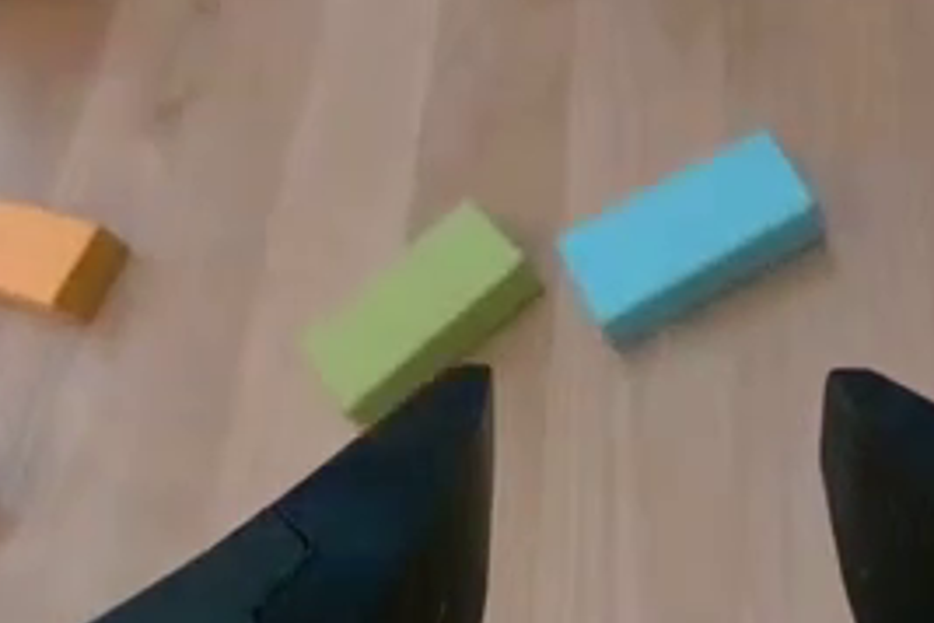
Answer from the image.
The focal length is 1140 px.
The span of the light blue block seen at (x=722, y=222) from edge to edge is 0.031 meters.
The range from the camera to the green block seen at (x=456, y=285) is 0.293 meters.
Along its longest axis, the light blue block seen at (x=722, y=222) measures 0.060 meters.
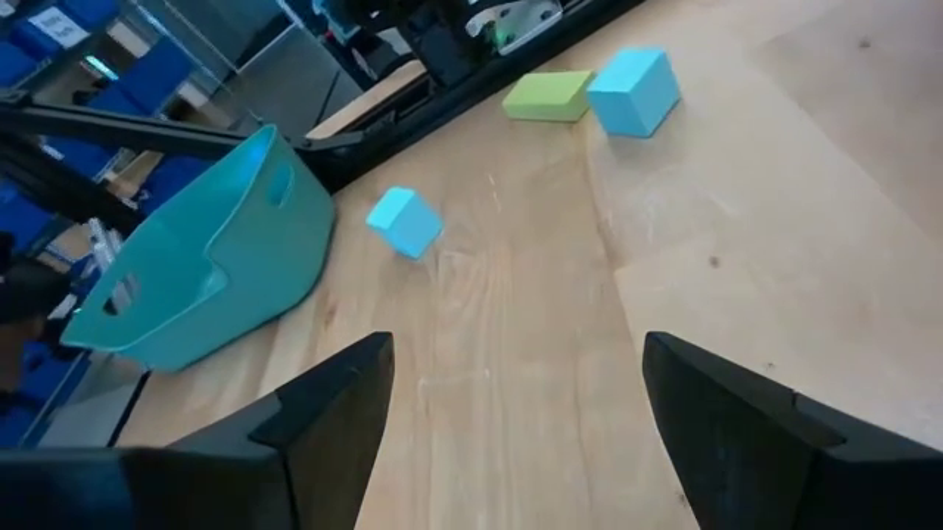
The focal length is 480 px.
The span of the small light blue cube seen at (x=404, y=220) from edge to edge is 0.039 meters.
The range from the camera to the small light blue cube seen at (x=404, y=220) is 0.279 meters.
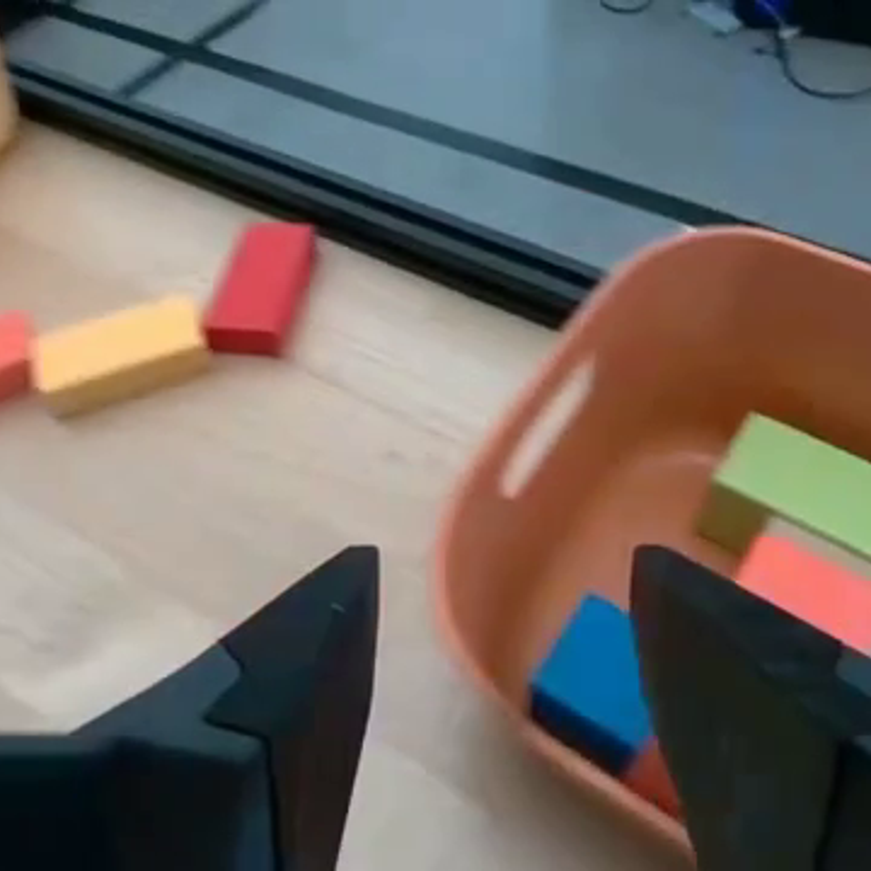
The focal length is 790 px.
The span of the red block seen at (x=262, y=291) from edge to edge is 0.033 meters.
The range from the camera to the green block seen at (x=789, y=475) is 0.219 meters.
